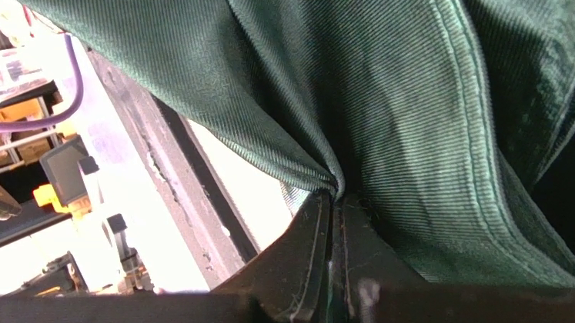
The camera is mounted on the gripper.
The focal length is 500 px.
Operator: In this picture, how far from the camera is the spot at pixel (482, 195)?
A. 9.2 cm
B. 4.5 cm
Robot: A. 9.2 cm
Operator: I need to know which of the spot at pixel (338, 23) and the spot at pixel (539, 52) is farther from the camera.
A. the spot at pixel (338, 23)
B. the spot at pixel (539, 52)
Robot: A. the spot at pixel (338, 23)
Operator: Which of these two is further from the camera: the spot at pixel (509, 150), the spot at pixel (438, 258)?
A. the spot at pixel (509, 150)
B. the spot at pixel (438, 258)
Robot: B. the spot at pixel (438, 258)
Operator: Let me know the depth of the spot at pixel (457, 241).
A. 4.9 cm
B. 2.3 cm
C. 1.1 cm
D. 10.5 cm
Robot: D. 10.5 cm
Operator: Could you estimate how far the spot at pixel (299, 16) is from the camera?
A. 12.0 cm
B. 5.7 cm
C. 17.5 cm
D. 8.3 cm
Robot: A. 12.0 cm
